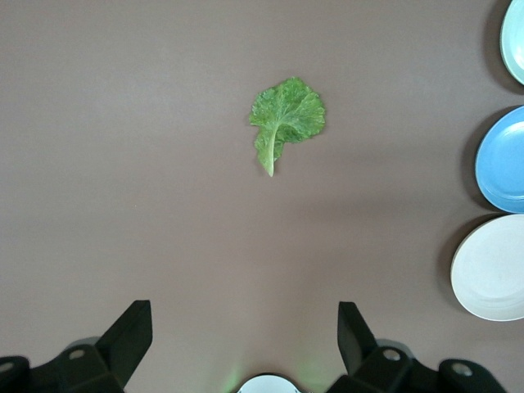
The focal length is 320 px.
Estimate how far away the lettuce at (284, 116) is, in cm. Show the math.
Actual size ≈ 13.9 cm
Edges: (254, 144), (313, 91)
Apparent size = √((313 - 254)² + (144 - 91)²) = 79 px
Distance = focal length · actual size / apparent size = 320 · 13.9 / 79 = 56.3 cm
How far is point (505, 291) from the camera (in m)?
0.633
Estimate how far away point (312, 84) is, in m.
0.557
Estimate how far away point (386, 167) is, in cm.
59.0
